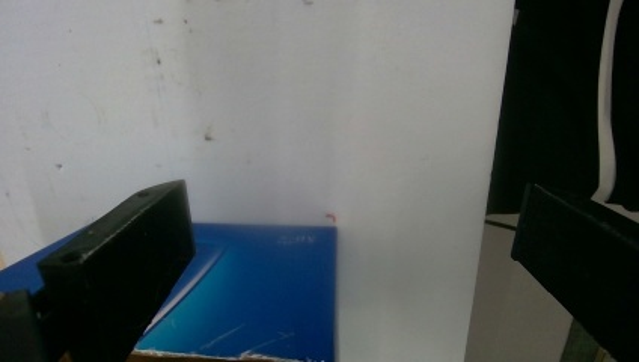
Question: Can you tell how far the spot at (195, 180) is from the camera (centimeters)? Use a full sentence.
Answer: Along the camera's viewing axis, the spot at (195, 180) is 31.1 centimetres out.

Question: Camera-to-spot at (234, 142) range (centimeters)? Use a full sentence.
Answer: The spot at (234, 142) has a depth from the camera of 29.8 centimetres.

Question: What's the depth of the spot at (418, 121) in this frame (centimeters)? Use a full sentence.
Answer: Looking through the camera, the spot at (418, 121) is about 28.4 centimetres away.

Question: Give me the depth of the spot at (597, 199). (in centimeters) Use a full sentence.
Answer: The distance between the lens and the spot at (597, 199) is 39.0 centimetres.

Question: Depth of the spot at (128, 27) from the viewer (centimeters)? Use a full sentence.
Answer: From the lens, the spot at (128, 27) is about 27.4 centimetres away.

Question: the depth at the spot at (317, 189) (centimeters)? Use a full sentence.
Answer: The camera is separated from the spot at (317, 189) by 30.7 centimetres.

